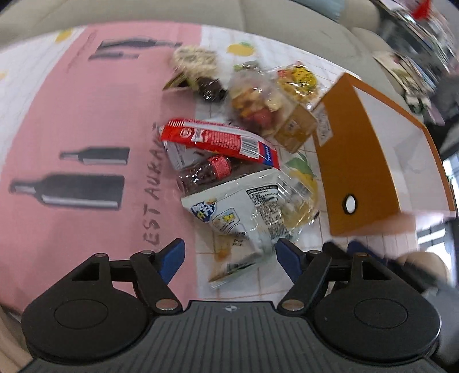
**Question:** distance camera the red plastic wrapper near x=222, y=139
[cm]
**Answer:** 22.9cm

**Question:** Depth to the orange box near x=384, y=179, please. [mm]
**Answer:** 186mm

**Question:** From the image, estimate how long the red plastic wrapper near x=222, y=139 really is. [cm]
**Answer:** 13.5cm

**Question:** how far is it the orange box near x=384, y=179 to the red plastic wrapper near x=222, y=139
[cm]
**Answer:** 18.4cm

